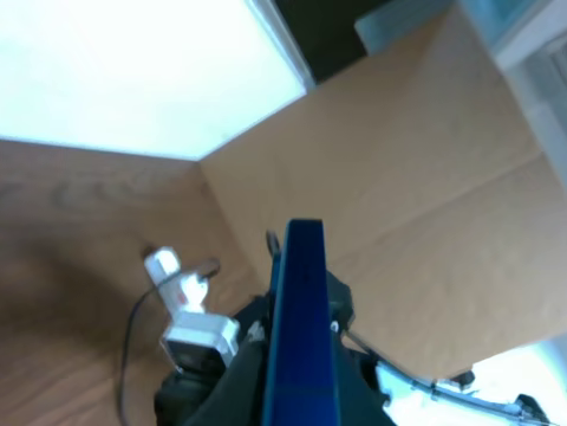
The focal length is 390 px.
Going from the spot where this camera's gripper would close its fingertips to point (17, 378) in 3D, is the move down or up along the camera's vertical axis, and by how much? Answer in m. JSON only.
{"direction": "down", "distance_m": 0.126}

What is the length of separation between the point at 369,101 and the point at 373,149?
0.119 m

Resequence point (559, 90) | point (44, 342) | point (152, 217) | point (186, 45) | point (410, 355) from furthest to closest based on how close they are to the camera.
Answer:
point (559, 90) → point (410, 355) → point (152, 217) → point (186, 45) → point (44, 342)

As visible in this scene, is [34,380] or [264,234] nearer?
[34,380]

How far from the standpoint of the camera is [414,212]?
0.931m

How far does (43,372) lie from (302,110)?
78.1cm

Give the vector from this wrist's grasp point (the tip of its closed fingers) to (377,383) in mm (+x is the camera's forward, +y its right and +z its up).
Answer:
(270, 88, -131)

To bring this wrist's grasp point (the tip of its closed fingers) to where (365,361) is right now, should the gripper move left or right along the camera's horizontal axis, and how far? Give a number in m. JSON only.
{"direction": "right", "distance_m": 0.081}

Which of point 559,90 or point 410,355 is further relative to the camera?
point 559,90

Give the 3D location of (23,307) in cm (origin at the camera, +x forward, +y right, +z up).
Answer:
(41.9, -27.9, -10.1)

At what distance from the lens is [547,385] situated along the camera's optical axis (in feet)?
10.074

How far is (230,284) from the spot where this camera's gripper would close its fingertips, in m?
0.825

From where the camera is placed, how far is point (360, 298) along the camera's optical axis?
990mm

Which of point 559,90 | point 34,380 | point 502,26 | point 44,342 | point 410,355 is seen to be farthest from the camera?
point 559,90

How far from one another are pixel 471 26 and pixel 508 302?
651 millimetres

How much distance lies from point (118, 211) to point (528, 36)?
266.7 centimetres

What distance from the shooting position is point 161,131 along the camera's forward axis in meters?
0.751

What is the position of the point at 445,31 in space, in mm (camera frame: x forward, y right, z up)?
(872, 378, 421)

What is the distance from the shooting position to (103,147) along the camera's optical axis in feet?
2.256

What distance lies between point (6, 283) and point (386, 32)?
0.904 metres

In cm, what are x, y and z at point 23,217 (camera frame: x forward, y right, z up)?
(47.8, -31.8, -0.5)

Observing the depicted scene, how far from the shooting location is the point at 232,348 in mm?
241

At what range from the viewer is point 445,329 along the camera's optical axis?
936 millimetres

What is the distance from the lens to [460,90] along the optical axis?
87.6cm

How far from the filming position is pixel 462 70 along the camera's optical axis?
0.870 m

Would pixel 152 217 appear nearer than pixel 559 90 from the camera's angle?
Yes

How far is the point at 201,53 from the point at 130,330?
0.401 metres
